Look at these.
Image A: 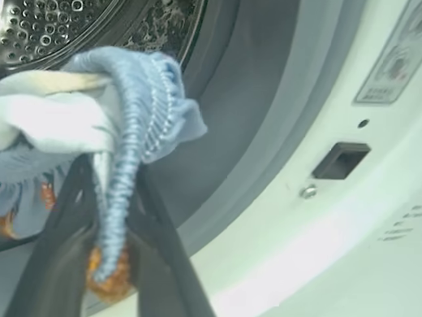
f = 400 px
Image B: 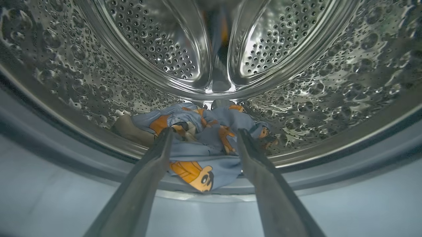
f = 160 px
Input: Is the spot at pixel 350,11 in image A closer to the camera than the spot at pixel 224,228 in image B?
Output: yes
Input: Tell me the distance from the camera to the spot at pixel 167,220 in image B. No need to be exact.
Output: 6 inches
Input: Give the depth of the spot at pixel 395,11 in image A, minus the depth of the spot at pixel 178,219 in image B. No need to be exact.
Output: -1 inch
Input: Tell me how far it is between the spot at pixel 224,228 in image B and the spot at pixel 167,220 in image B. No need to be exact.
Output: 2 inches
